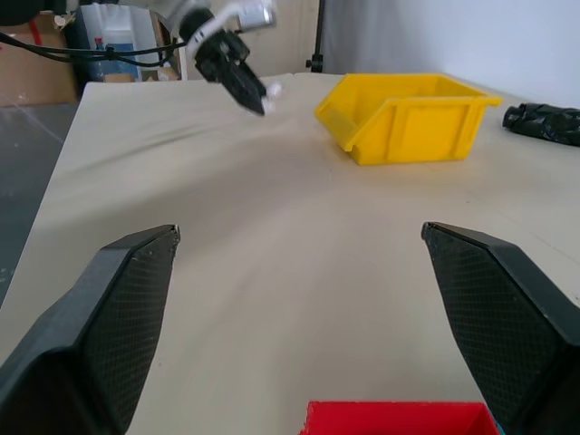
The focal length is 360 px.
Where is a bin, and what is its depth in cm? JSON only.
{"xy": [385, 118], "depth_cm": 37.1}
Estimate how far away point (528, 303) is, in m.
0.06
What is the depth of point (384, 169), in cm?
41.0
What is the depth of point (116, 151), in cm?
42.2
